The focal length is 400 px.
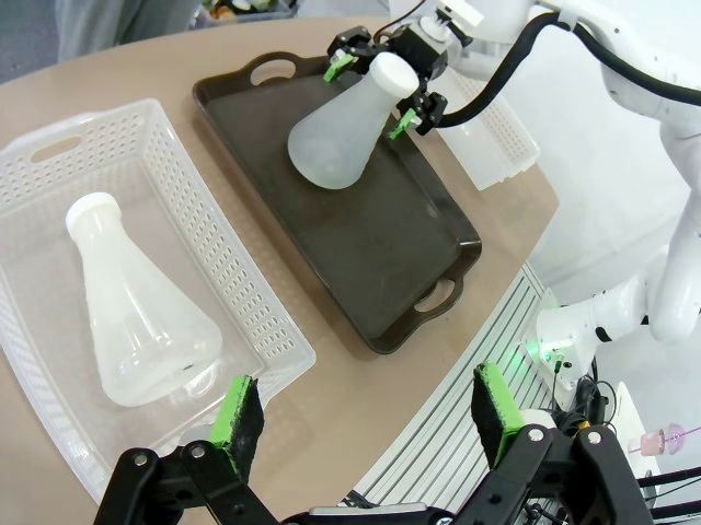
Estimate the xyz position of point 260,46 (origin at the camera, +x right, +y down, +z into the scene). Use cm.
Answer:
(-13.3, -33.2, 52.2)

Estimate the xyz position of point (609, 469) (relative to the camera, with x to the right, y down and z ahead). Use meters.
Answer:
(0.065, 0.051, 0.075)

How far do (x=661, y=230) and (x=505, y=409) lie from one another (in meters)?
1.531

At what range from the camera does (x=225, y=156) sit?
42.9 cm

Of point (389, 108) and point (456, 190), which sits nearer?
point (389, 108)

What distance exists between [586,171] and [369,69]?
1.258 meters

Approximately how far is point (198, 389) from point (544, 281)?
5.356ft

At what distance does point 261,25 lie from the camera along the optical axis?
540 millimetres

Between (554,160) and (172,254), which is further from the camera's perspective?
(554,160)

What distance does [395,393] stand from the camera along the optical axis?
442mm

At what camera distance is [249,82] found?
47.3 centimetres

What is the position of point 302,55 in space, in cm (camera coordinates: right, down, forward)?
(-7.2, -33.6, 56.3)

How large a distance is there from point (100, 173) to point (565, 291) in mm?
1727

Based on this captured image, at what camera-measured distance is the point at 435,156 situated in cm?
64.7

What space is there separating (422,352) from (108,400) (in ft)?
1.174

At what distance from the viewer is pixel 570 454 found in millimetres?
90

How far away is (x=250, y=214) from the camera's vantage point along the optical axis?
16.67 inches

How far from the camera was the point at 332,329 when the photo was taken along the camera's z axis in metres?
0.429

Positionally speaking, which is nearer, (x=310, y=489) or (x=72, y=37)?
(x=310, y=489)

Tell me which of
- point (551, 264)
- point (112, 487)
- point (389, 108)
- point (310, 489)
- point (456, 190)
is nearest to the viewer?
point (112, 487)

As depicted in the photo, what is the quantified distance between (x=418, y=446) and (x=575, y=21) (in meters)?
0.646

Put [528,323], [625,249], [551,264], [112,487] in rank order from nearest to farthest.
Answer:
[112,487], [528,323], [625,249], [551,264]

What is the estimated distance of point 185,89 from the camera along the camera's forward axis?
0.429m
